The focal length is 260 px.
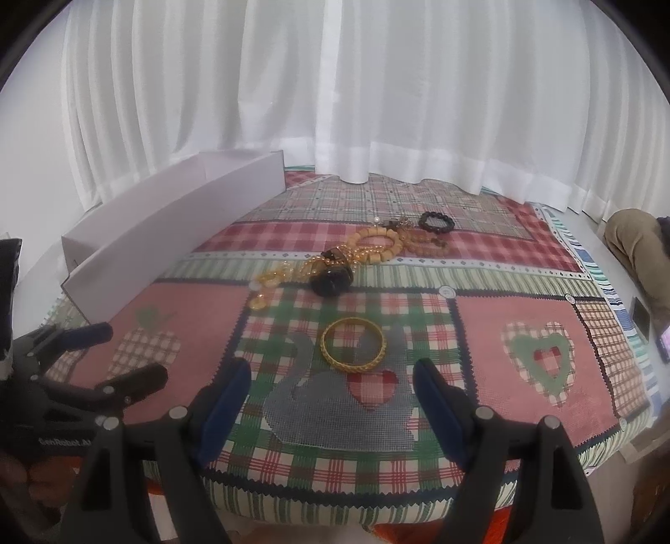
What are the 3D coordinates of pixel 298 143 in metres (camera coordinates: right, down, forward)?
(-0.089, -0.399, 0.625)

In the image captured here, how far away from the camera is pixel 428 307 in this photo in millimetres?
289

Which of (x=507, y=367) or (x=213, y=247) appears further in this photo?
(x=213, y=247)

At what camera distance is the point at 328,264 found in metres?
0.33

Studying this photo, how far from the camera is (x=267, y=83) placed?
0.49 meters

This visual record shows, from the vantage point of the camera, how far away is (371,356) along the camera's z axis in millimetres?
247

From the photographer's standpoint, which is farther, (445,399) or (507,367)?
(507,367)

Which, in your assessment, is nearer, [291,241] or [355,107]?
[291,241]

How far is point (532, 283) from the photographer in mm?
314

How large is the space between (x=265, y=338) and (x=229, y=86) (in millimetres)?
661

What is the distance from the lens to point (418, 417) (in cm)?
19.6

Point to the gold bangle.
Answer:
[353,345]

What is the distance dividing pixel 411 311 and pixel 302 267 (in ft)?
0.50

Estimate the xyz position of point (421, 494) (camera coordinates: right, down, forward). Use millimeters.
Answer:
(69, 157, 141)

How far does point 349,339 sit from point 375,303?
0.195ft

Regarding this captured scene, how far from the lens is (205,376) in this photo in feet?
0.75

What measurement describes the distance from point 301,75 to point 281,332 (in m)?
0.65

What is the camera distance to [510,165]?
19.34 inches
